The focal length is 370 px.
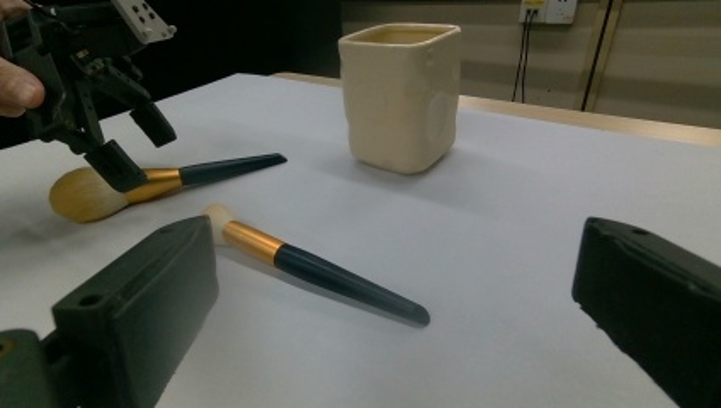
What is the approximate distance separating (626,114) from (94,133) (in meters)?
1.508

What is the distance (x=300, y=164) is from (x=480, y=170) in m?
0.166

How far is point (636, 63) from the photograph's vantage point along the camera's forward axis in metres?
1.172

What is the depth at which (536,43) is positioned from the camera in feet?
4.259

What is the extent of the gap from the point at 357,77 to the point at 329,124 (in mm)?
148

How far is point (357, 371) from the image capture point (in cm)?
17.5

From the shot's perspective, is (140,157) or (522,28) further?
(522,28)

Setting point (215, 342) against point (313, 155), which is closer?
point (215, 342)

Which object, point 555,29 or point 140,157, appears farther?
point 555,29

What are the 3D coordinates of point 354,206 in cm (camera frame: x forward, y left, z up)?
(29.1, 0.4, -0.3)

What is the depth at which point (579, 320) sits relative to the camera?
187mm

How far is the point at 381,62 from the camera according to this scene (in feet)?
0.889

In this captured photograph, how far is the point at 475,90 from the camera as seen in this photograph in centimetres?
151.0

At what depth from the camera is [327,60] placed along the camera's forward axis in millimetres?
1387

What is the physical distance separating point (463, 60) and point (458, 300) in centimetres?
145.8

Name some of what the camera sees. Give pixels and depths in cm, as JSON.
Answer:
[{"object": "small brush", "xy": [310, 266], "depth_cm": 22.1}]

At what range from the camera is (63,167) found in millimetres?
398

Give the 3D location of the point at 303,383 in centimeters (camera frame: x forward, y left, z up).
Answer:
(17.2, 2.6, -8.5)
